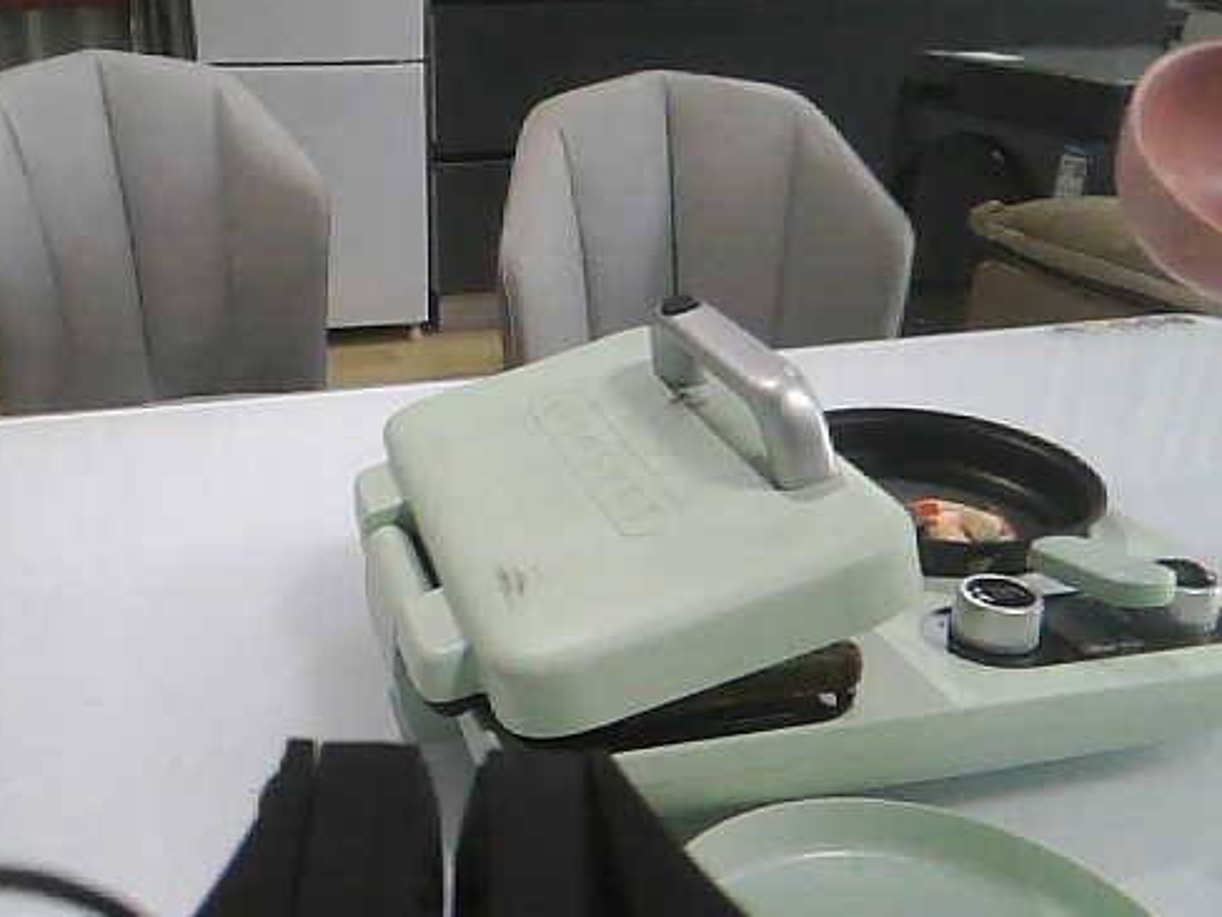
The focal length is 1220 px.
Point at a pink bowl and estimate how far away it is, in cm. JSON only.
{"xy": [1190, 169], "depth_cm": 51.9}
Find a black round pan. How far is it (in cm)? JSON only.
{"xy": [1010, 472], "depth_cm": 64.8}
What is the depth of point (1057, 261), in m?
1.755
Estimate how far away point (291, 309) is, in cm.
173.0
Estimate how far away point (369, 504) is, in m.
0.570
